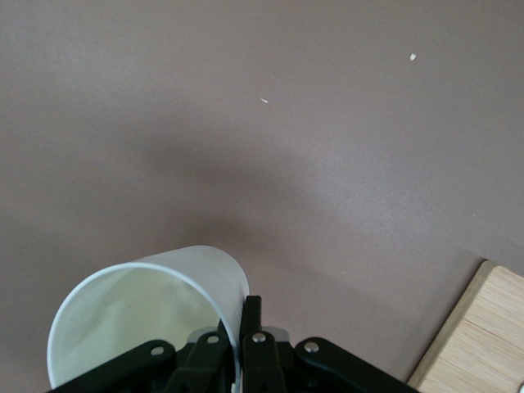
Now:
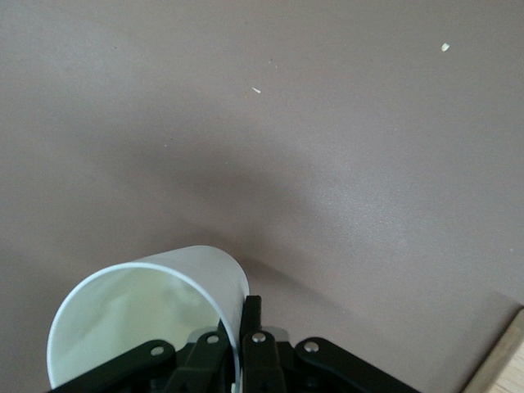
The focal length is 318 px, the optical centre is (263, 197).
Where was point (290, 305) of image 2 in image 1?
[300, 270]
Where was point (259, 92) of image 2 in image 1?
[266, 101]
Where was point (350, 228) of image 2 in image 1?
[345, 205]
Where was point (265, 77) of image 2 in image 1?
[270, 89]
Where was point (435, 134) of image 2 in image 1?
[408, 127]
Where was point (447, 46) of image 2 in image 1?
[414, 55]
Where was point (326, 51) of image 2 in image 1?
[318, 65]
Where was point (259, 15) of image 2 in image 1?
[262, 39]
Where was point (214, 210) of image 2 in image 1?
[235, 197]
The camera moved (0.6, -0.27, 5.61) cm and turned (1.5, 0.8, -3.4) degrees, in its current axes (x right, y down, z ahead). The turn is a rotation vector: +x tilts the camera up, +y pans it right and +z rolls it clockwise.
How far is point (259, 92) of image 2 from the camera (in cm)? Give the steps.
Match in image 1: (266, 101)
Lens distortion: small
With the camera's turn undone = (266, 101) rotated by (-1.5, -0.8, 3.4) degrees = (267, 110)
Disparity in y = 110 − 92 = 18 px
Pixels from centre = 110 − 197 = -87 px
Depth = (focal length × move down − pixels from centre × move ahead) / disparity = (318 × (-0.27) − (-87) × 5.61) / 18 = (-85.86 − (-488.07)) / 18 = 402.21 / 18 = 22.3 cm
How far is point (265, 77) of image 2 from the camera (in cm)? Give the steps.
Match in image 1: (270, 89)
Lens distortion: small
With the camera's turn undone = (270, 89) rotated by (-1.5, -0.8, 3.4) degrees = (272, 99)
Disparity in y = 99 − 77 = 22 px
Pixels from centre = 99 − 197 = -98 px
Depth = (focal length × move down − pixels from centre × move ahead) / disparity = (318 × (-0.27) − (-98) × 5.61) / 22 = (-85.86 − (-549.78)) / 22 = 463.92 / 22 = 21.1 cm
